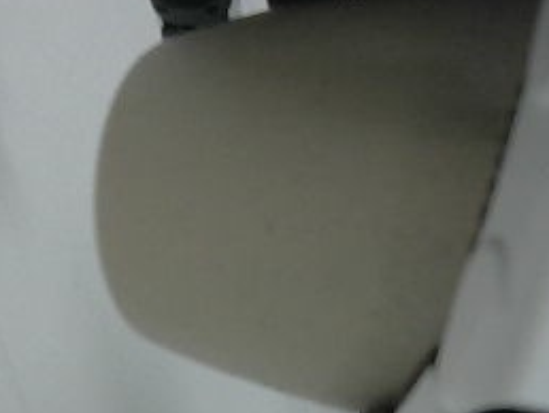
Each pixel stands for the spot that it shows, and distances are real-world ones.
The distance separating pixel x=484, y=15 and pixel x=407, y=399 is roughly 5.0 cm.
The distance separating pixel x=128, y=30 and pixel x=286, y=362 is roughly 34.5 cm.
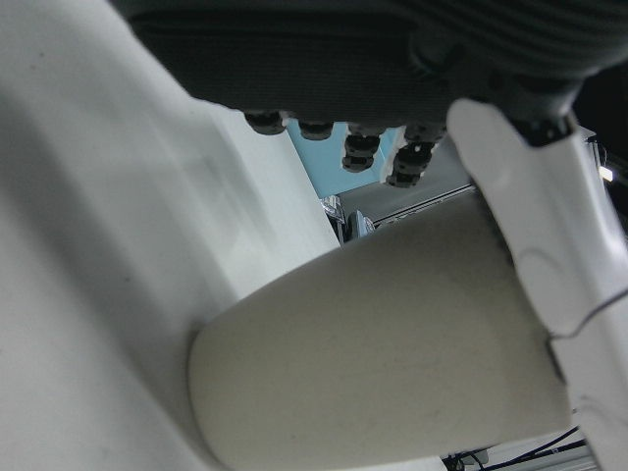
The distance separating pixel x=562, y=374 and pixel x=173, y=208 is roughly 14.8 cm.
The distance separating pixel x=110, y=287 and pixel x=43, y=278 is roughly 2.3 cm.
